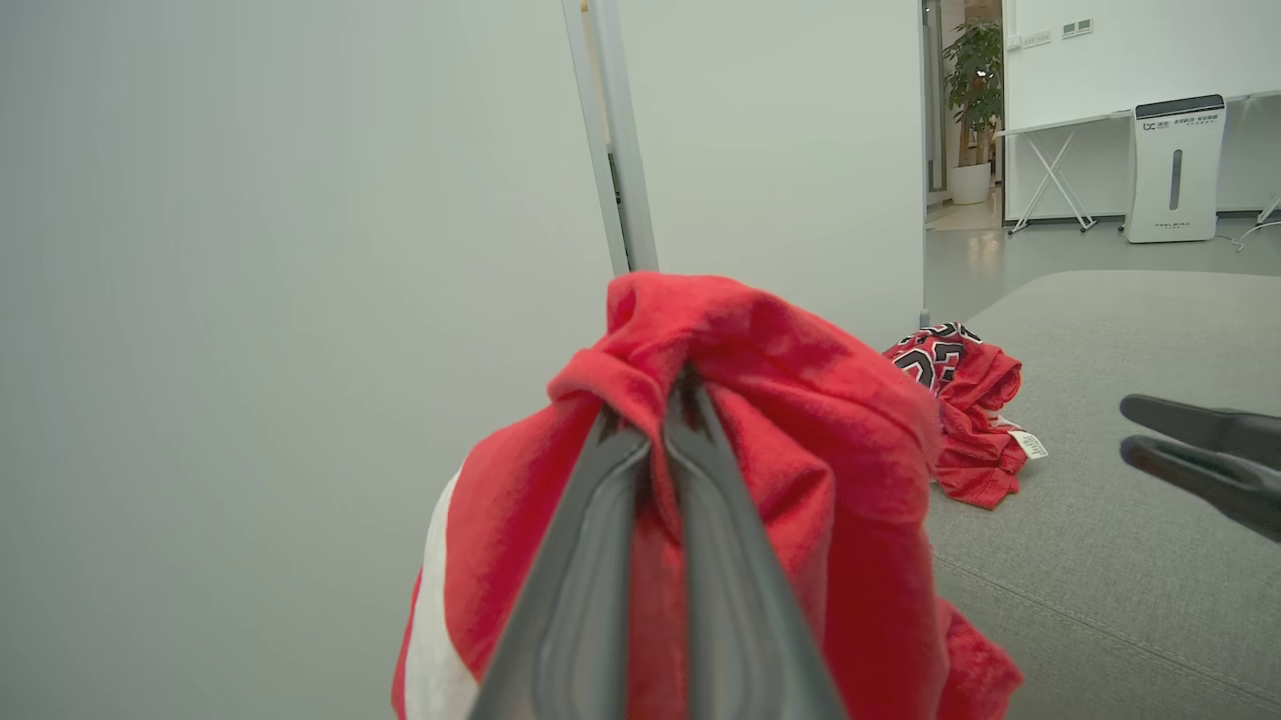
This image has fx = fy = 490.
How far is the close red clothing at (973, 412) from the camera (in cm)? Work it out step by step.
Real span ≈ 16.5 cm
Opposite edges: (937, 326), (1008, 493)
Span in pixels = √((1008 - 937)² + (493 - 326)²) = 181 px
Distance from the camera = focal length × real span / span in pixels = 490 × 16.5 / 181 = 44.7 cm
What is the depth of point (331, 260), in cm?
49.8
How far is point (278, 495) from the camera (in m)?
0.491
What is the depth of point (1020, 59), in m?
3.092
